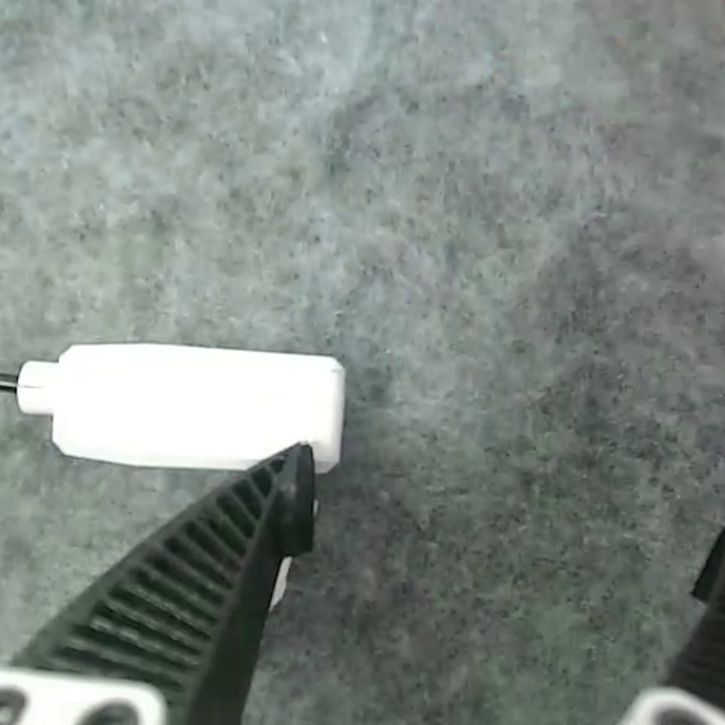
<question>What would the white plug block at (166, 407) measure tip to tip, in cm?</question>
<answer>6.3 centimetres.</answer>
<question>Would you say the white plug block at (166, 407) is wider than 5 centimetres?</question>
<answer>No.</answer>
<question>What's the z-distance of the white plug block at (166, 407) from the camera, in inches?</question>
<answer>5.2 inches.</answer>
